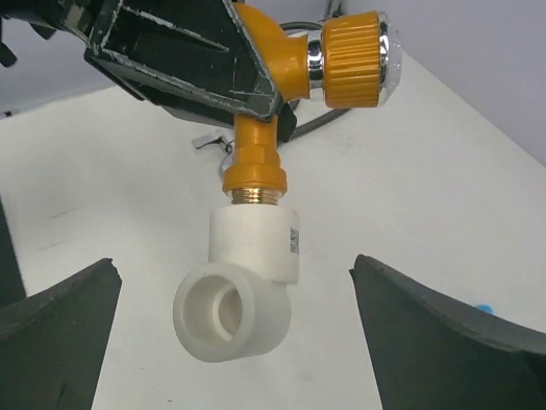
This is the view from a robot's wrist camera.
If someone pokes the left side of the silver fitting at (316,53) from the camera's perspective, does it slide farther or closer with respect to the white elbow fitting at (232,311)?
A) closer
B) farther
B
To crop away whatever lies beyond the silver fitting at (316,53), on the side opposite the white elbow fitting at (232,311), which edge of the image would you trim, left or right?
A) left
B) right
B
